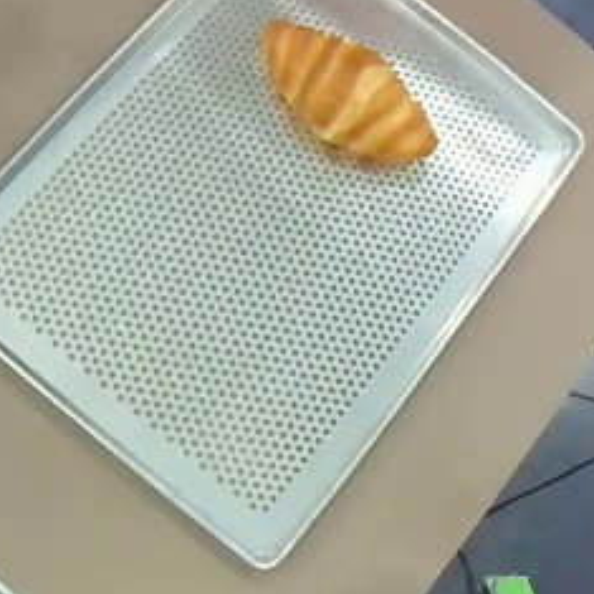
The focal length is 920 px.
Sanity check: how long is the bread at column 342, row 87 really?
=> 13.8 cm
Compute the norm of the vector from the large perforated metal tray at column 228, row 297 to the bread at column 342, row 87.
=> 16.2 cm
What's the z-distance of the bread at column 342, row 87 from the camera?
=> 60.2 cm
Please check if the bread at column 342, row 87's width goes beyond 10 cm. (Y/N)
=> N
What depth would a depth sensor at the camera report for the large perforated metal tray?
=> 61.3 cm
